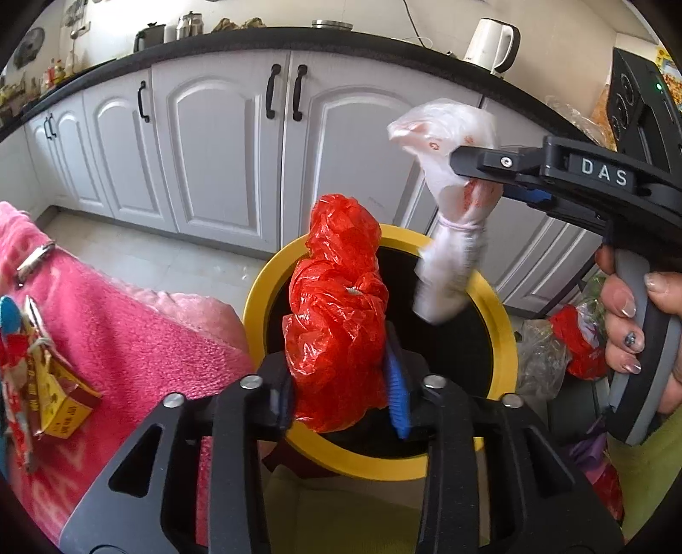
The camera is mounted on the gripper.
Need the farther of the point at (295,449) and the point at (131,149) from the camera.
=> point at (131,149)
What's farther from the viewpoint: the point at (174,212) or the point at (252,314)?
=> point at (174,212)
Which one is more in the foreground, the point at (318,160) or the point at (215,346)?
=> point at (215,346)
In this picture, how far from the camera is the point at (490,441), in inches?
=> 2.3
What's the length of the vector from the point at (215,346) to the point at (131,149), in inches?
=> 32.9
